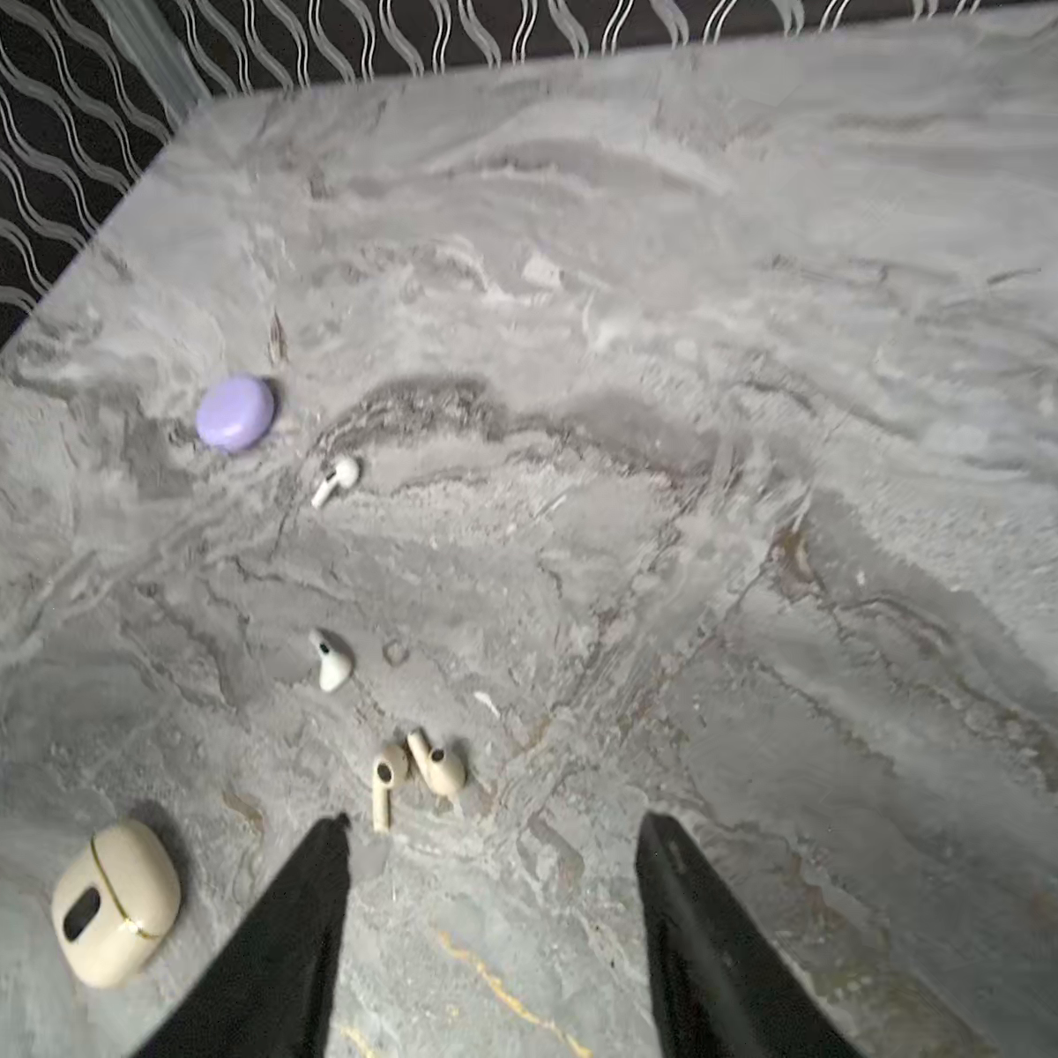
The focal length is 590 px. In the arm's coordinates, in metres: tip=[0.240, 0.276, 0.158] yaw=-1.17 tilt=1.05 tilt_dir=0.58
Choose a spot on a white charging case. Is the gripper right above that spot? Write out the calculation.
White charging case: pixel (120, 890)
Going straight down, the gripper lands at: (603, 883)
Offset right in the picture ≈ -0.190 m
Offset up in the picture ≈ -0.001 m
Picture right, in the arm's axes = (cos(yaw), sin(yaw)) = (cos(-1.17), sin(-1.17)) = (0.390, -0.921)
Picture up, in the arm's axes = (-sin(yaw), cos(yaw)) = (0.921, 0.390)
Move = offset right × picture right + offset up × picture up = -0.190 × (0.390, -0.921) + (-0.001) × (0.921, 0.390) = (-0.075, 0.175) m
Goal = tip + move = (0.240, 0.276) + (-0.075, 0.175) = (0.165, 0.451) m
Length of the move = √((-0.075)² + 0.175²) = 0.190 m
Lined up (within 0.02 m)? 0.190 ≥ 0.02, so no
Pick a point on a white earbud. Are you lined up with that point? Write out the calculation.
White earbud: pixel (343, 475)
Going straight down, the gripper lands at: (603, 883)
Offset right in the picture ≈ -0.121 m
Offset up in the picture ≈ 0.183 m
Picture right, in the arm's axes = (cos(yaw), sin(yaw)) = (cos(-1.17), sin(-1.17)) = (0.390, -0.921)
Picture up, in the arm's axes = (-sin(yaw), cos(yaw)) = (0.921, 0.390)
Move = offset right × picture right + offset up × picture up = -0.121 × (0.390, -0.921) + 0.183 × (0.921, 0.390) = (0.121, 0.183) m
Goal = tip + move = (0.240, 0.276) + (0.121, 0.183) = (0.361, 0.459) m
Length of the move = √(0.121² + 0.183²) = 0.219 m
Lined up (within 0.02 m)? 0.219 ≥ 0.02, so no
